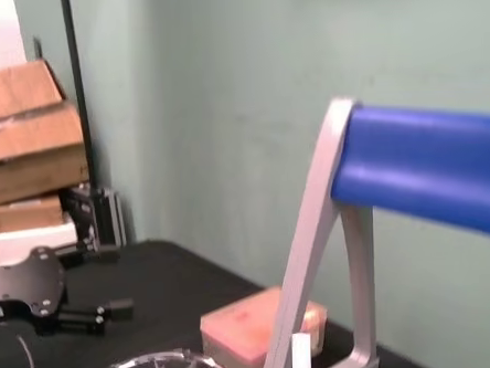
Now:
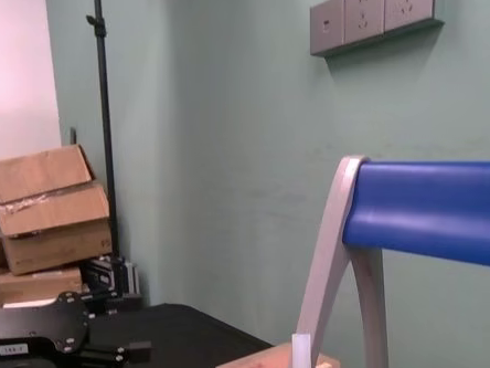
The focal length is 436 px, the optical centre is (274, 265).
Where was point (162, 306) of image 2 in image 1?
[145, 244]
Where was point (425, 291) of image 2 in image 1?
[413, 227]
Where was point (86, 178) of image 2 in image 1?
[56, 98]
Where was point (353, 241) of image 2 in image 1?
[343, 197]
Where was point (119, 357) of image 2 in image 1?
[100, 318]
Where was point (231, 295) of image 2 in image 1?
[216, 226]
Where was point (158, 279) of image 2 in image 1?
[141, 207]
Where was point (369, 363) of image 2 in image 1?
[355, 313]
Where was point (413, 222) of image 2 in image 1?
[407, 181]
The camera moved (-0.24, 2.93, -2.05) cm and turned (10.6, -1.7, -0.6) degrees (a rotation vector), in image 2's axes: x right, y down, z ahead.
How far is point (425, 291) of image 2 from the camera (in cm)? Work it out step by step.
Same point in image 1: (413, 227)
Lens distortion: small
With the camera's turn undone = (413, 227) rotated by (-10.6, 1.7, 0.6) degrees = (428, 309)
Disparity in y = 309 - 291 = 18 px
Pixels from centre = 309 - 265 = 44 px
Depth = (focal length · move down - pixels from centre · move ahead) / disparity = (436 · 2.93 - 44 · (-2.05)) / 18 = (1277.48 - (-90.2)) / 18 = 1367.68 / 18 = 76.0 cm
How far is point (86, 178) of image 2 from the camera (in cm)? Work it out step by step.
Same point in image 1: (56, 98)
Lens distortion: small
With the camera's turn undone = (56, 98) rotated by (-10.6, 1.7, 0.6) degrees = (84, 185)
Disparity in y = 185 - 178 = 7 px, too small to triangulate
Estimated depth ≈ 170.0 cm
